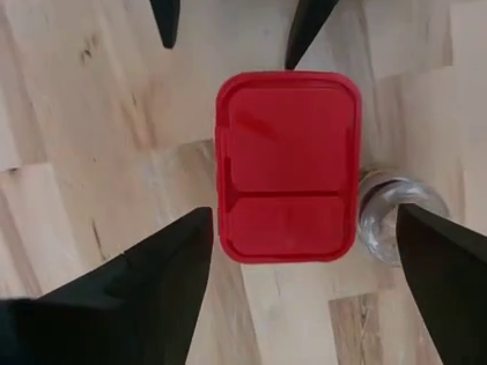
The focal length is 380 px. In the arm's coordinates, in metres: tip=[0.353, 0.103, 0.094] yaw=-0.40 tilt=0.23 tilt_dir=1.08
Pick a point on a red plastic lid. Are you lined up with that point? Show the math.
Red plastic lid: pixel (287, 165)
Where the gripper would land: (302, 206)
Gap right in the image ≈ -0.005 m
Gap up in the image ≈ 0.014 m
Image right, in the arm's axes = (cos(yaw), sin(yaw)) = (cos(-0.40), sin(-0.40)) = (0.921, -0.389)
Image up, in the arm's axes = (-sin(yaw), cos(yaw)) = (0.389, 0.921)
Move = gap right × image right + gap up × image up = -0.005 × (0.921, -0.389) + 0.014 × (0.389, 0.921) = (0.001, 0.015) m
Goal = tip + move = (0.353, 0.103) + (0.001, 0.015) = (0.354, 0.118) m
Length of the move = √(0.001² + 0.015²) = 0.015 m
Lined up (within 0.02 m)? 0.015 < 0.02, so yes
